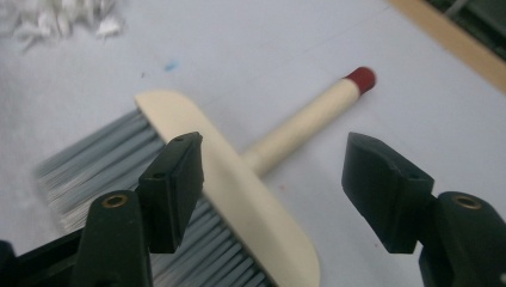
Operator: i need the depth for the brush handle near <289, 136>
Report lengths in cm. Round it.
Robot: 19
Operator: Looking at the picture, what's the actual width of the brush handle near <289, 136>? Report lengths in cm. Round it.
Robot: 2
